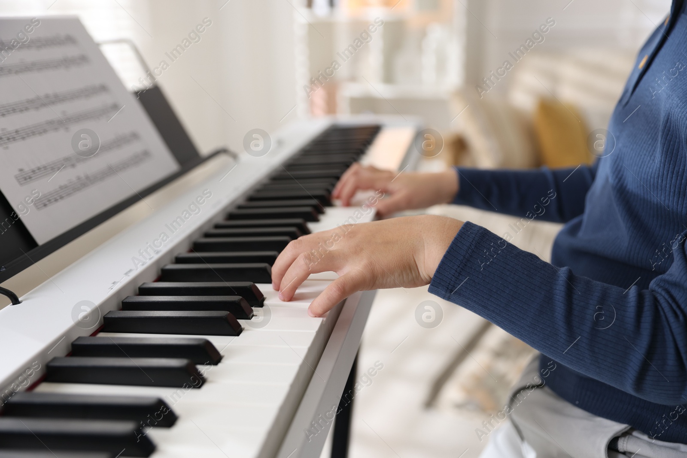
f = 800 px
Estimate how far from the lens the white piano key at (186, 394) is. The depth is 47.9 centimeters.
Estimate how far from the lens the point at (572, 349) is. The depth is 52.3 centimeters.
Estimate how far from the lens the black piano key at (125, 371) is. The depth is 49.0 centimeters.
Estimate how far from the lens the yellow cushion at (560, 134) is. The depth is 158.1 centimeters.
Estimate how far from the lens the point at (199, 377) is. The depth is 48.7 centimeters.
Estimate how far from the lens the point at (28, 80) is. The depth is 66.8 centimeters.
Can you tell how far the point at (569, 182) is from the camera? I'd estimate 80.6 centimeters.
Checking: how far is the yellow cushion at (560, 134) from the white piano key at (186, 394)? approx 125.4 centimeters
